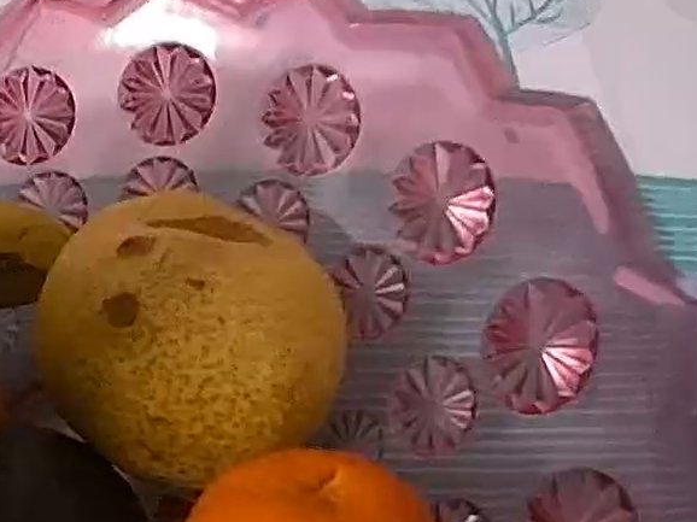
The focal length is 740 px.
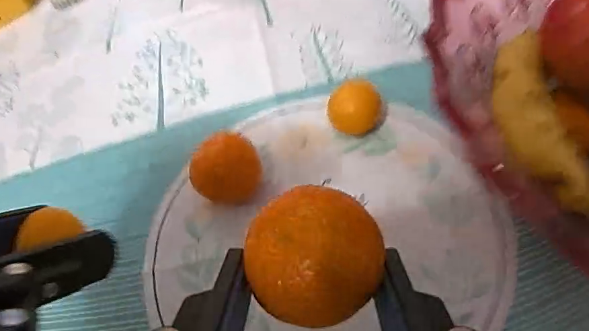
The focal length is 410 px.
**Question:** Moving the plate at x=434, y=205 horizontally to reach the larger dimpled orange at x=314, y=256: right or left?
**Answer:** Left

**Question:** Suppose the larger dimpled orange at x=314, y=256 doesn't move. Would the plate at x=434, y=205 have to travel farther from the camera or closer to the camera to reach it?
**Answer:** Closer

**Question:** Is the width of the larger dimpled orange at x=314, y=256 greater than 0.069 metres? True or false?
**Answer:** False

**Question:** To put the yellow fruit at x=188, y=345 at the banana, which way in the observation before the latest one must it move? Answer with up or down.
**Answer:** Up

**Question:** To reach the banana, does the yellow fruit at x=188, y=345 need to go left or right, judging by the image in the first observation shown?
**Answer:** Left

